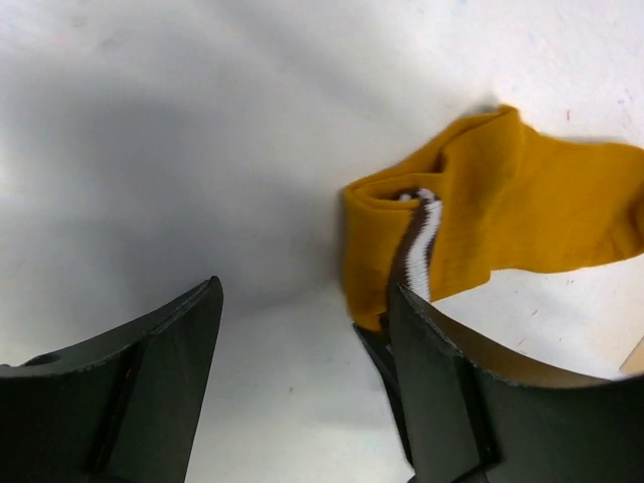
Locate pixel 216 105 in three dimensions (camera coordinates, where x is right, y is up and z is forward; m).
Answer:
(-0.033, 0.044, 0.125)

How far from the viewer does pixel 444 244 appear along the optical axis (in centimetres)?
19.7

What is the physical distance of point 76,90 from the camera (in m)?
0.106

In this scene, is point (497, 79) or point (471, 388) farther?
point (497, 79)

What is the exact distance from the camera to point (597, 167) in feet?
0.762

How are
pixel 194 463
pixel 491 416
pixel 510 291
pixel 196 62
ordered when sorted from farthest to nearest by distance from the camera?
1. pixel 510 291
2. pixel 194 463
3. pixel 196 62
4. pixel 491 416

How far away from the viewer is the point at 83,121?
110 millimetres

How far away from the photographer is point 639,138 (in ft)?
0.844

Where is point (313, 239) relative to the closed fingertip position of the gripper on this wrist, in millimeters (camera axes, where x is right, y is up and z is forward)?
(3, 19, 17)

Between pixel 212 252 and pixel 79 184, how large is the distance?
0.158 feet

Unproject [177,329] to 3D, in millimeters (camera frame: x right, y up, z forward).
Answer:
(-38, -23, 105)

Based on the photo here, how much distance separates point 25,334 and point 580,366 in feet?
1.500

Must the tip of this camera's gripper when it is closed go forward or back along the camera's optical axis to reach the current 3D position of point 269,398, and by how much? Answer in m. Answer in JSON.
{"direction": "forward", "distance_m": 0.046}

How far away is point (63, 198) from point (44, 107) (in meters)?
0.026

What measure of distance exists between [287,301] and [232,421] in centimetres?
6.9

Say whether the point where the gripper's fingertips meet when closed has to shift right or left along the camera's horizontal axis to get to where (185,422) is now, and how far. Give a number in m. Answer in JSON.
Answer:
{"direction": "left", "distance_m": 0.033}

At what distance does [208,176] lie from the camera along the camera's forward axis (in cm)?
13.4

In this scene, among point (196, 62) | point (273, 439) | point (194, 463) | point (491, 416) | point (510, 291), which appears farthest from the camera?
point (510, 291)

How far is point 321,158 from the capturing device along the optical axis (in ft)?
0.496

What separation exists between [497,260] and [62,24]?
0.223 metres

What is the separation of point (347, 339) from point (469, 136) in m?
0.115

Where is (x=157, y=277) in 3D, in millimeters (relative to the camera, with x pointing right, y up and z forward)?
(-58, -12, 140)

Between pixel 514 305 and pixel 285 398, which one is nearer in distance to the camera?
pixel 285 398

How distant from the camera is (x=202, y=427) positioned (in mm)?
182

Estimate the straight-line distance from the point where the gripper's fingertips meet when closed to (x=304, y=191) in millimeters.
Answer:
38

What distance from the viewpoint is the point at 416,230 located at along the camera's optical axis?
6.27 inches

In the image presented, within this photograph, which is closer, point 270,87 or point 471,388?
point 471,388
